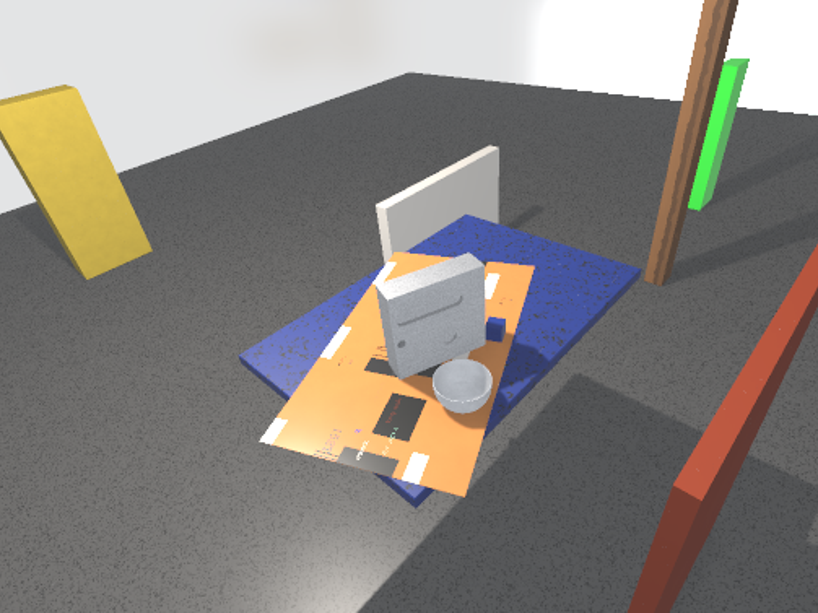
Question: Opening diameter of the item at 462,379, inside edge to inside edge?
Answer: About 105 millimeters.

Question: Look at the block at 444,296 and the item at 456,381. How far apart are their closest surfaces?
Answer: About 49 millimeters.

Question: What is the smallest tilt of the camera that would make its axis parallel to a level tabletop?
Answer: About 37°.

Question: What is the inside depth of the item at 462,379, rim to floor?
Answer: About 45 millimeters.

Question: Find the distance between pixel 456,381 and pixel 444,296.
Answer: About 169 millimeters.

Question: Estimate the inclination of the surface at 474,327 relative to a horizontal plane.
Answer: About 90°.

